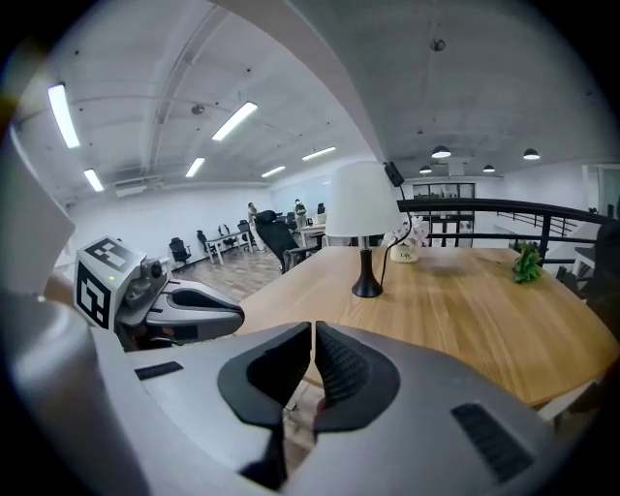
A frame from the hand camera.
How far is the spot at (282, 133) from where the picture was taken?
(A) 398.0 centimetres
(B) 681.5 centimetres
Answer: A
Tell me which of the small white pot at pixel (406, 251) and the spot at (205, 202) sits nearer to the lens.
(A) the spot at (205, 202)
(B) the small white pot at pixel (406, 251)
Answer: B
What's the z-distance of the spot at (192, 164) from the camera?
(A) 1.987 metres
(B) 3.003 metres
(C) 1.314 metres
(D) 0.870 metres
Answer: B
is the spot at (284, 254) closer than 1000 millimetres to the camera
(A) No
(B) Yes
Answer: A
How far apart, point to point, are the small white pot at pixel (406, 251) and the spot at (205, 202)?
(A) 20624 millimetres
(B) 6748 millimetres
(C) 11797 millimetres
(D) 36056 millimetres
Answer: B
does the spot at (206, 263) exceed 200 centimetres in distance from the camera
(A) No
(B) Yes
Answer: B
